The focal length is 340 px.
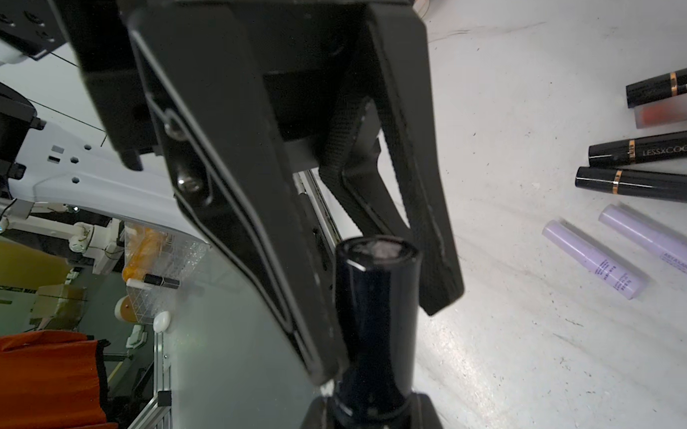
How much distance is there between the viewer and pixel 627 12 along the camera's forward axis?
12.10 inches

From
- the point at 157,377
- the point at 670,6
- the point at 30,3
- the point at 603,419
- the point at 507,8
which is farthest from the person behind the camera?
the point at 157,377

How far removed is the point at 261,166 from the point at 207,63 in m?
0.022

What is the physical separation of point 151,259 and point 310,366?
0.978 meters

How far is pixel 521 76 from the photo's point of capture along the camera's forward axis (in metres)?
0.368

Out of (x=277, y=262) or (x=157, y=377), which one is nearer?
(x=277, y=262)

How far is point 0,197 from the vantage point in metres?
0.323

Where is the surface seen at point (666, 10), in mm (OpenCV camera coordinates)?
(295, -173, 285)

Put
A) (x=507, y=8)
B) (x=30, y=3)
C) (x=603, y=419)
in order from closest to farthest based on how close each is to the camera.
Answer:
(x=30, y=3) < (x=603, y=419) < (x=507, y=8)

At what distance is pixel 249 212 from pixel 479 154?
358 millimetres

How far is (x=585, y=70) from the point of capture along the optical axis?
319 millimetres

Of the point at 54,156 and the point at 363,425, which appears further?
the point at 54,156

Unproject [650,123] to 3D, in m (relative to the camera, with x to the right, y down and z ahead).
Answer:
(0.256, -0.071, 0.259)

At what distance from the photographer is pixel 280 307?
0.079m

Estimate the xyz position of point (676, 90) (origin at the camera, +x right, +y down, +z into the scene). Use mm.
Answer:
(268, -93, 249)

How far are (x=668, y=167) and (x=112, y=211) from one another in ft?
1.699

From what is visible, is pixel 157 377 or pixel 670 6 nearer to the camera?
pixel 670 6

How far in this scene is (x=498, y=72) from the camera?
0.394 meters

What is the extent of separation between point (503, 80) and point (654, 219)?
213mm

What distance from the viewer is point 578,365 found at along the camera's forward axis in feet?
0.832

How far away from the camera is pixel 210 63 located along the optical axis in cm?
7.3

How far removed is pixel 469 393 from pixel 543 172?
215 millimetres

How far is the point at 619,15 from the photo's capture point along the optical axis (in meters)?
0.312
